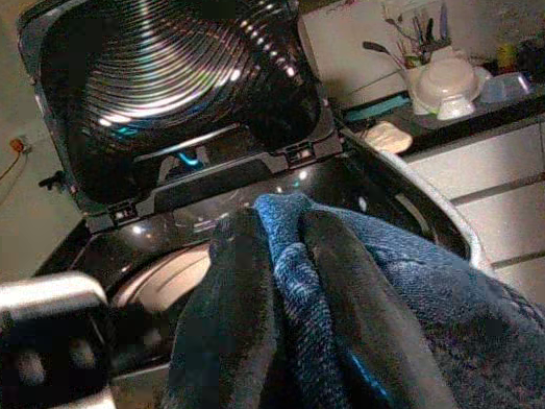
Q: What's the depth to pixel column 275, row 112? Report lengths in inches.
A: Roughly 27.7 inches
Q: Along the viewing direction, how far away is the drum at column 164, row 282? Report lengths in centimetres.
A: Roughly 71.0 centimetres
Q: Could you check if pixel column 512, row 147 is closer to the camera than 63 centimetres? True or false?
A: False
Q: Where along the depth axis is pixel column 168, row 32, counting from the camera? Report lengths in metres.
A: Roughly 0.663 metres
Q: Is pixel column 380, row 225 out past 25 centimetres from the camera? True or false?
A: False
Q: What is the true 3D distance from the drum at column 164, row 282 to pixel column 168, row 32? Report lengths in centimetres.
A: Roughly 40.9 centimetres
